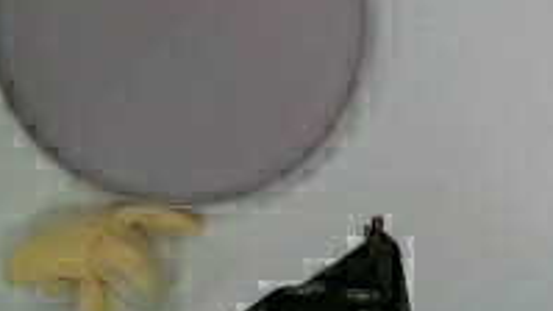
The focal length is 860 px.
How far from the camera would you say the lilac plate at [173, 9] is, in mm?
497 mm.
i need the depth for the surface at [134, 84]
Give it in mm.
502 mm.
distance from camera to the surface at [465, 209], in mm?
530 mm.
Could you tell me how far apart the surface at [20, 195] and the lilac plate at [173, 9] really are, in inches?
5.9 in.
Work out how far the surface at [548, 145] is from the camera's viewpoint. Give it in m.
0.527 m.
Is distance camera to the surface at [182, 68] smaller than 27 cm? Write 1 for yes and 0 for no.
0
